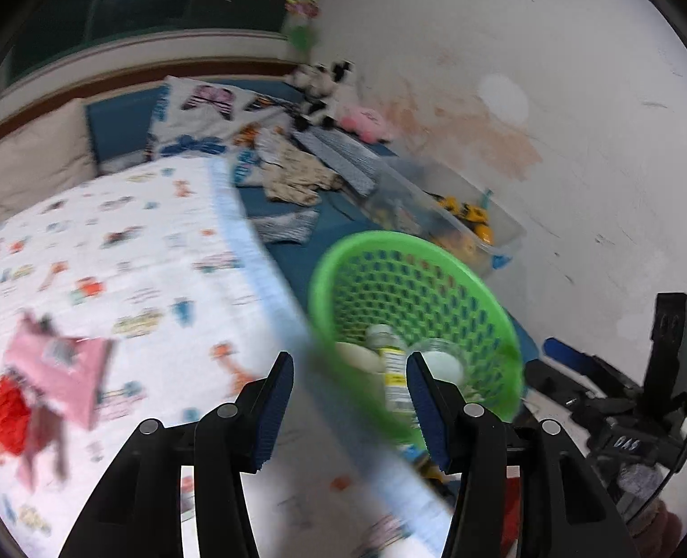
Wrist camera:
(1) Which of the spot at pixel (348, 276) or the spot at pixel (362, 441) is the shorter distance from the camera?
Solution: The spot at pixel (362, 441)
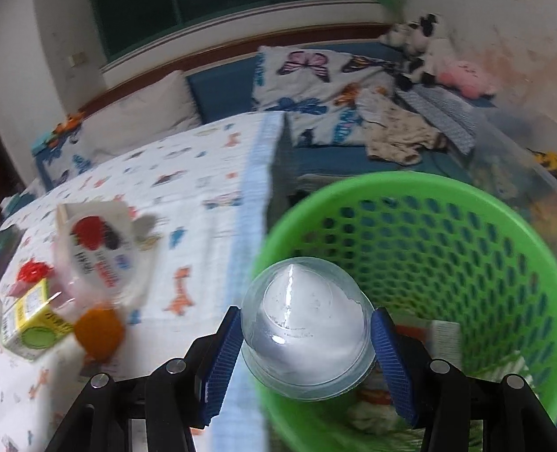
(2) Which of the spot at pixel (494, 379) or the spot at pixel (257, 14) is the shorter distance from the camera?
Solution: The spot at pixel (494, 379)
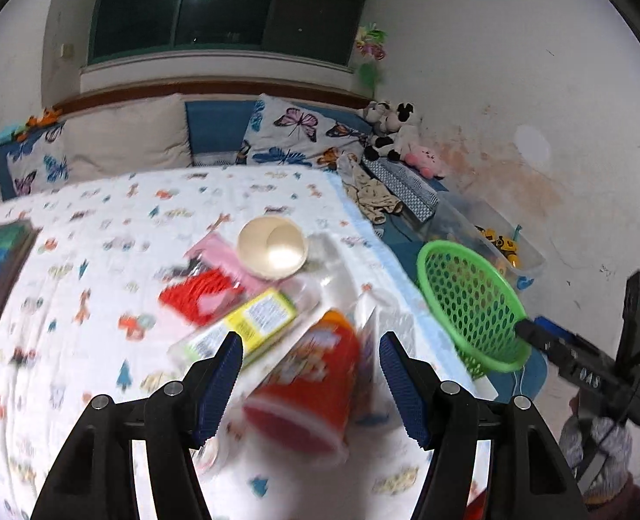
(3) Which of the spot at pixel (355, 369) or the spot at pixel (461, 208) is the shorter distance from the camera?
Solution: The spot at pixel (355, 369)
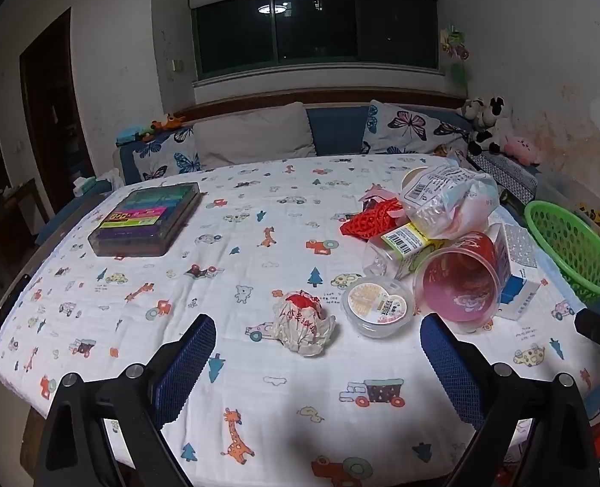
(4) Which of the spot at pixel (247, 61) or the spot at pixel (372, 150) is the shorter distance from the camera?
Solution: The spot at pixel (372, 150)
